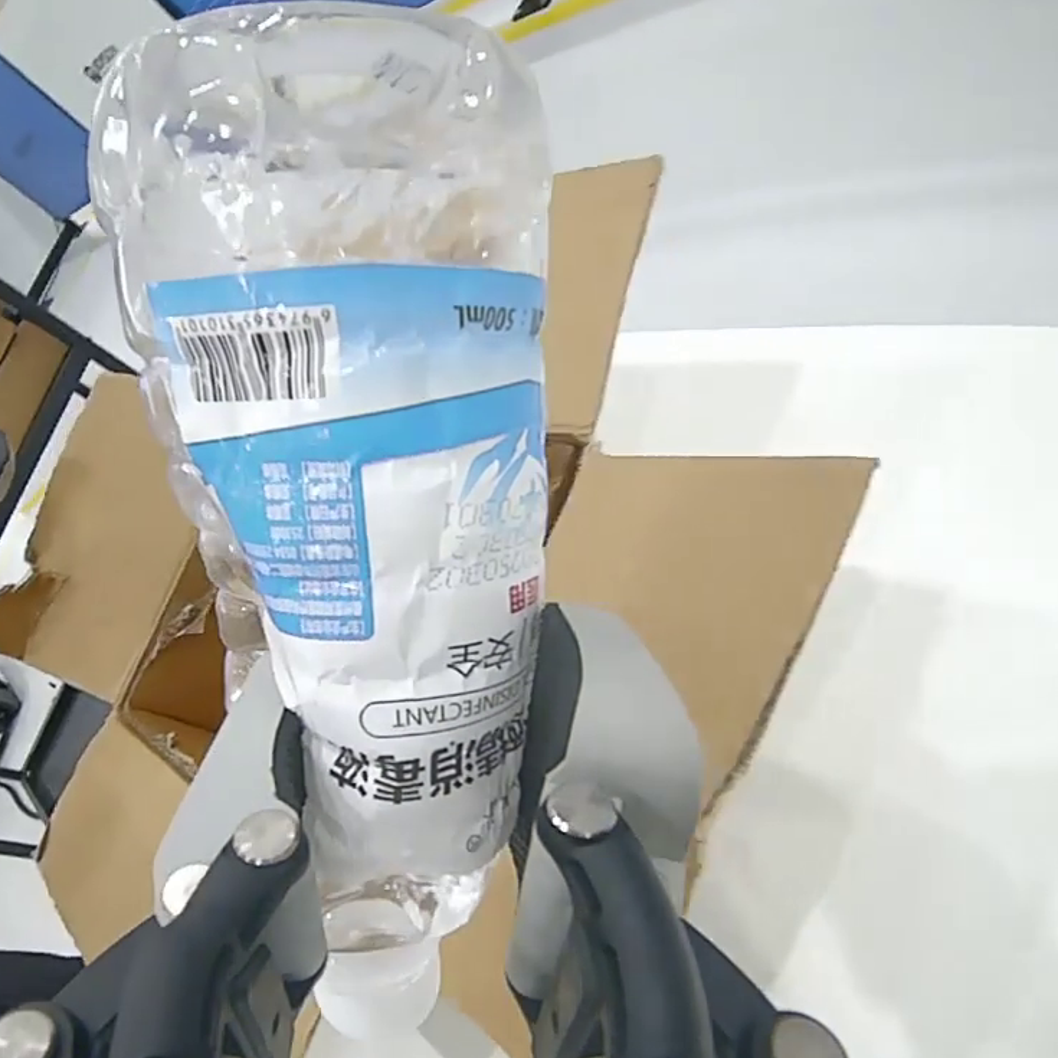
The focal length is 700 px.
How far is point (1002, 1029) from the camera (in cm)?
27.6
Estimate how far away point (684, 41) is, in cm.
161.8
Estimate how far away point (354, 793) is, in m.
0.106
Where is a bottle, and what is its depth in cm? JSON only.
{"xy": [347, 413], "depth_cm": 8.0}
